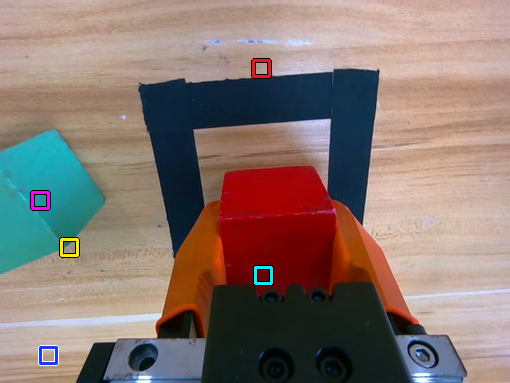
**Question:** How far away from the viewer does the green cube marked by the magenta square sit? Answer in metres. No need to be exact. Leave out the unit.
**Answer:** 0.11

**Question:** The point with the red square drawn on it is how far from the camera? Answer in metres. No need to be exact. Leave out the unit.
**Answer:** 0.13

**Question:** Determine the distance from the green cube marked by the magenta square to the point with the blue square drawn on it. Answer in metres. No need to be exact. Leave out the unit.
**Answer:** 0.14

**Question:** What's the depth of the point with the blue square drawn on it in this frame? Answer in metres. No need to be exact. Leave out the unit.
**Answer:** 0.20

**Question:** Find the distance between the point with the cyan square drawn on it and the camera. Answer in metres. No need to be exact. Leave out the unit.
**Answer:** 0.12

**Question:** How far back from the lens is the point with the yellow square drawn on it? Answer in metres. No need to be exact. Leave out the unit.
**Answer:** 0.17

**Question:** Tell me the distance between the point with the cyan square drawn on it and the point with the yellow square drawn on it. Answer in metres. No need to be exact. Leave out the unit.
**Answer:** 0.11

